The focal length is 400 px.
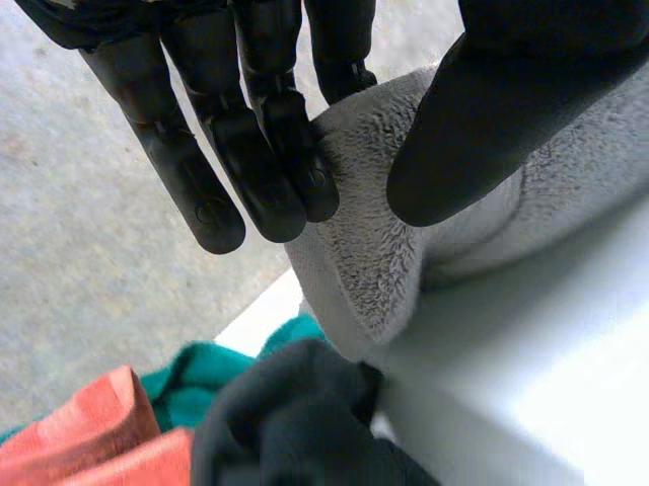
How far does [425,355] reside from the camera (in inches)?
10.80

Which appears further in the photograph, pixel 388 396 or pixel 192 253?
pixel 192 253

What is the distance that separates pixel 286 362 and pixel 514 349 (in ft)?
0.440

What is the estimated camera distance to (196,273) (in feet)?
2.142

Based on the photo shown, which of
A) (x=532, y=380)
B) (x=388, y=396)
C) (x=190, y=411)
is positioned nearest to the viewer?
(x=532, y=380)

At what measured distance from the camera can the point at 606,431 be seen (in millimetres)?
168

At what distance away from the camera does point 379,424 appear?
252 millimetres

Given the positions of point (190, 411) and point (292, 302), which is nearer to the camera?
point (190, 411)

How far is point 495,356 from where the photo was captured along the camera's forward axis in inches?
9.33

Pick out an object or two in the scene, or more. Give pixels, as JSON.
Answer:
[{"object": "dark garment", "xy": [293, 425]}]

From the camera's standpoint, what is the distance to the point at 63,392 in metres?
0.591

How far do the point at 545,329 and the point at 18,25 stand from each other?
73.6 cm

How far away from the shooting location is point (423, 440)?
0.729 feet

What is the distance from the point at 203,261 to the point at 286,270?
5.67 inches

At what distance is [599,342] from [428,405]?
0.324ft

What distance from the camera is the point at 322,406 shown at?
0.177 meters

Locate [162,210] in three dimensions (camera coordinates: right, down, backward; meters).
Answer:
(-0.258, -0.058, -0.630)

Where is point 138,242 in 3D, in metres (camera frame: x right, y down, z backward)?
(-0.292, -0.006, -0.619)
